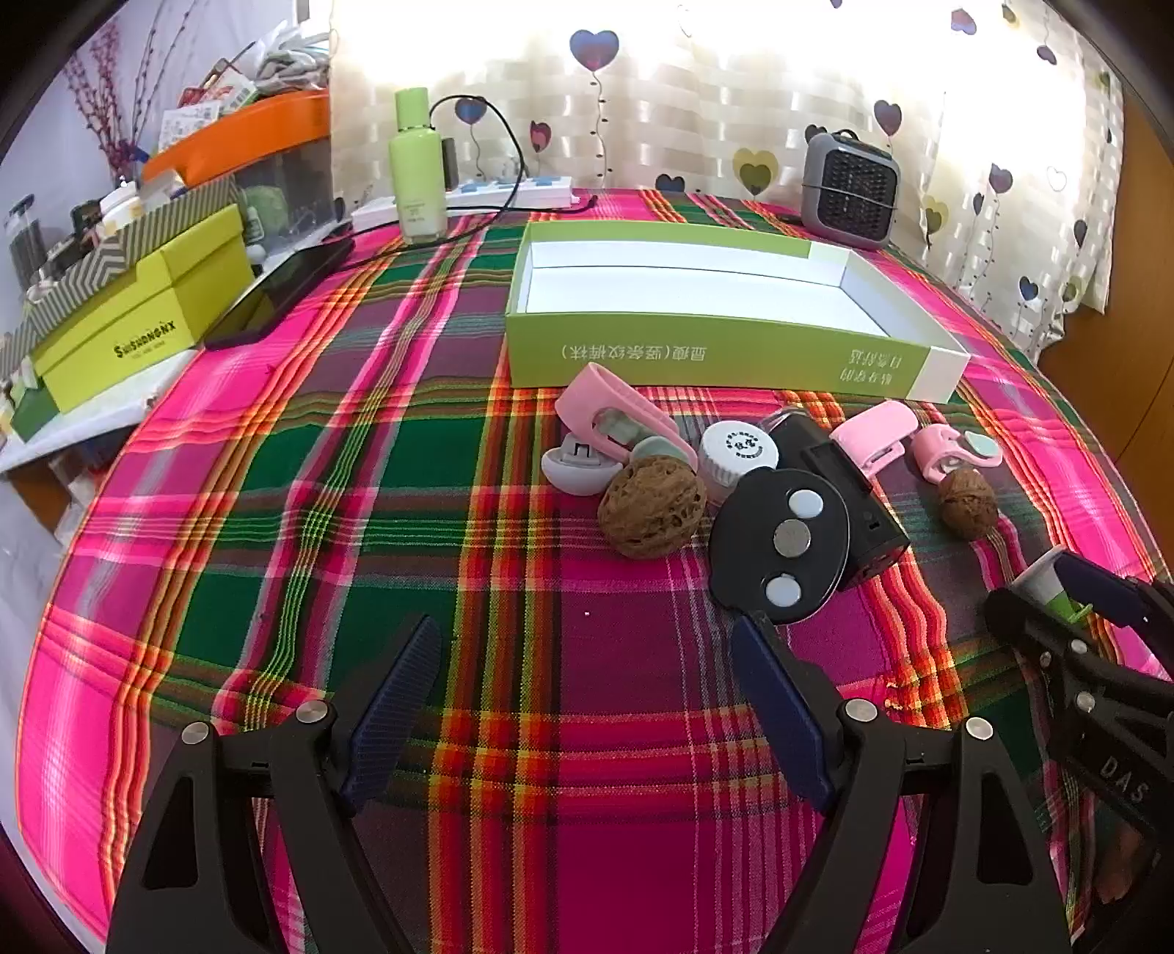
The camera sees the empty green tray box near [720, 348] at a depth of 0.17 m.
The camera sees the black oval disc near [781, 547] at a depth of 0.11 m.
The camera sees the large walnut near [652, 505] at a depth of 0.12 m.
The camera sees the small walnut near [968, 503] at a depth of 0.13 m.
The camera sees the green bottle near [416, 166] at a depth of 0.29 m.
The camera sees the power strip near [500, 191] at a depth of 0.39 m.
